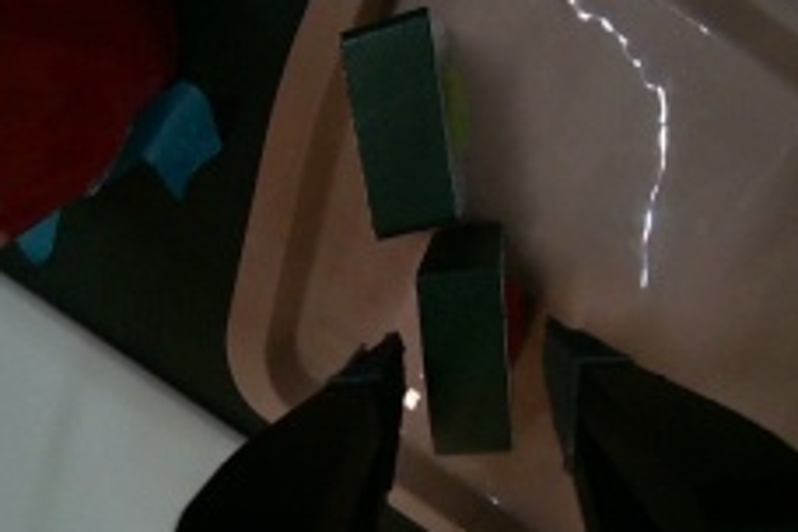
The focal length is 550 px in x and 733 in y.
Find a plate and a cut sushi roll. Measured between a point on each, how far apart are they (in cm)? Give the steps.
Plate: pixel (715, 264), depth ≈ 15.5 cm
Cut sushi roll: pixel (411, 124), depth ≈ 12.6 cm
Gap across the image ≈ 8.8 cm
Depth gap = 15.5 - 12.6 = 2.9 cm
Total distance = √(gap across the image² + depth gap²) = √(8.8² + 2.9²) = 9.3 cm
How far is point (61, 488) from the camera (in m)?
0.192
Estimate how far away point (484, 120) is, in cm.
15.3
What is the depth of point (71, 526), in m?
0.195
